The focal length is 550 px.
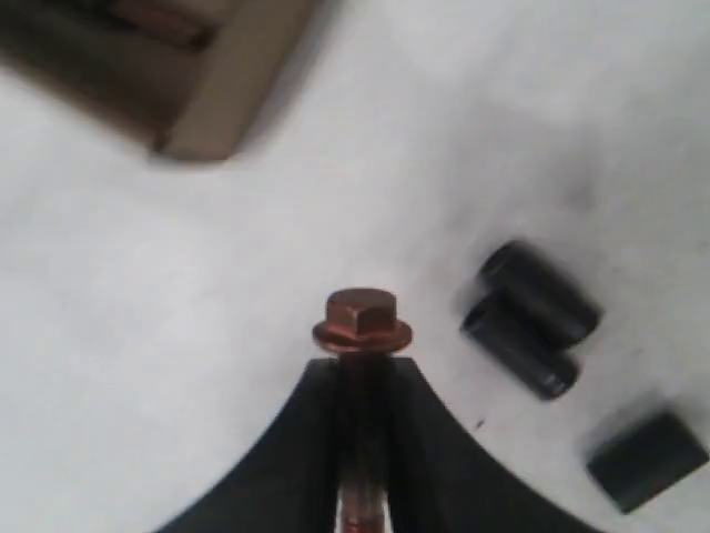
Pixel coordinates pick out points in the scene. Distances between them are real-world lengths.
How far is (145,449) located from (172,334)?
48mm

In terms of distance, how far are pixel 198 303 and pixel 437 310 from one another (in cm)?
8.5

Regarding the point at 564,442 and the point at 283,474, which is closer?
the point at 283,474

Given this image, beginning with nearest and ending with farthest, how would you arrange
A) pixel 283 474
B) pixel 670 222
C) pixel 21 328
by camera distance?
pixel 283 474 < pixel 670 222 < pixel 21 328

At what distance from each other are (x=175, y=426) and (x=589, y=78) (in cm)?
18.9

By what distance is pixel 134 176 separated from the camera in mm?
188

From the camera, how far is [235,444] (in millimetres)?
207

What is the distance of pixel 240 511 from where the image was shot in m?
0.07

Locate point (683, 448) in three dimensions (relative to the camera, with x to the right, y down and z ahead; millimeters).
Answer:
(110, 69, 185)

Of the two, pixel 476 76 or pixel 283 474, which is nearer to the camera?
pixel 283 474

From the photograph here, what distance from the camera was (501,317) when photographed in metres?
0.18

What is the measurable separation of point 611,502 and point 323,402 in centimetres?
15.7

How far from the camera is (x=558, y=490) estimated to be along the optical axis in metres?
0.20

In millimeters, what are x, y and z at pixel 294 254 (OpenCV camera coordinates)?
(-22, 4, 192)

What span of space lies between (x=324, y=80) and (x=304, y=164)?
1.12 inches

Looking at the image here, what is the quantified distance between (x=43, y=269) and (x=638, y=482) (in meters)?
0.22

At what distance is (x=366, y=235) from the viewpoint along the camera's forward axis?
189 millimetres

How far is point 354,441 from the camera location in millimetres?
101

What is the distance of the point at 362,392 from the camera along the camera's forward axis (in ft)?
0.33

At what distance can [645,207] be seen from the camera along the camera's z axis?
175 mm

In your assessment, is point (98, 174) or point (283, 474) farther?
point (98, 174)

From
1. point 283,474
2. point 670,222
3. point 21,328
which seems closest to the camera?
point 283,474

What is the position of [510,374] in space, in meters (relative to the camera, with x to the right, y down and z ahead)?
(0.053, 0.045, 0.189)
